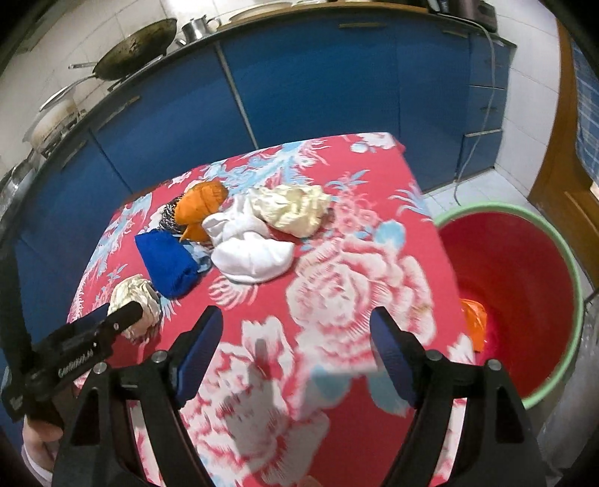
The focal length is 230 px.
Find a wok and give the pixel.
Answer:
[138,49]

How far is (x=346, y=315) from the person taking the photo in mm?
161

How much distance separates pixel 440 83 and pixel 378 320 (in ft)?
2.786

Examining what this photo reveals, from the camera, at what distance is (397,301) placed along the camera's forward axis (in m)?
0.156

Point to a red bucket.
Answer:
(505,292)

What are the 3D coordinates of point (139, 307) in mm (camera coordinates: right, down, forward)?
(-148, 55, 172)

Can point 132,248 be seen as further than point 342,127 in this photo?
No

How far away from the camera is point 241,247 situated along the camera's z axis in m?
0.181

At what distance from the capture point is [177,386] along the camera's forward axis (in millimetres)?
62

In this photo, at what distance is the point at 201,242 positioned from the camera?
0.236 meters

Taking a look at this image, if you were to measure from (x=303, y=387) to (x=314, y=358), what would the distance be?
0.022m

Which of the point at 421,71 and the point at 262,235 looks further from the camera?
the point at 421,71

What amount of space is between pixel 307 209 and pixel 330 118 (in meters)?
0.501

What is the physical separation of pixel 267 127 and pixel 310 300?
20.25 inches

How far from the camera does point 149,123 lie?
414 mm

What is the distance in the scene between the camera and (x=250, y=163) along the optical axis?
13.00 inches

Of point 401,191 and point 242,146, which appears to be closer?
point 401,191

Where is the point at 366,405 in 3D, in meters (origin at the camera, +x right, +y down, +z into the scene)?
(0.044, 0.102, 0.119)

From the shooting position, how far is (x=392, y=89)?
521 mm
